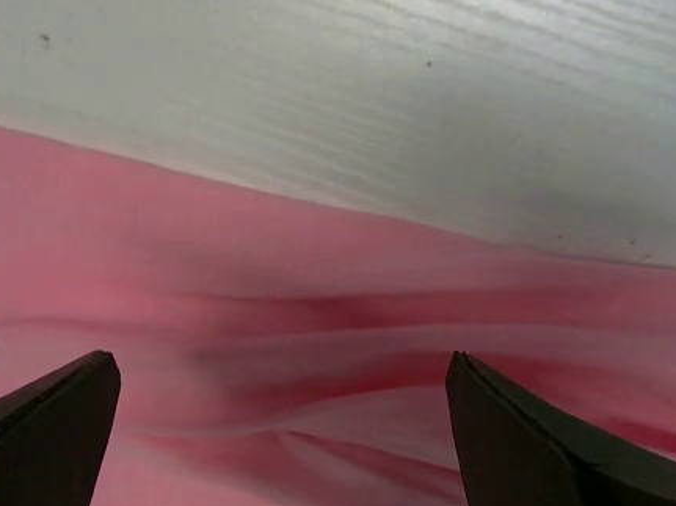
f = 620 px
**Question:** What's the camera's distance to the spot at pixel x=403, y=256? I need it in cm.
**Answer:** 18.5 centimeters

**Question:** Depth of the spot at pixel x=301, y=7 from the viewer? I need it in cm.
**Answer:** 17.0 centimeters

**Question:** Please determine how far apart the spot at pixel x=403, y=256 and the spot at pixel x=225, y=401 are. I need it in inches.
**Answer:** 3.3 inches

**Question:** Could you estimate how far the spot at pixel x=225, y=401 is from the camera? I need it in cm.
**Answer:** 21.2 centimeters

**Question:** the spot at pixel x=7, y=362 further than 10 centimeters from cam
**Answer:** Yes

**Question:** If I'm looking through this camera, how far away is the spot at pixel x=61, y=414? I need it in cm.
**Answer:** 11.1 centimeters

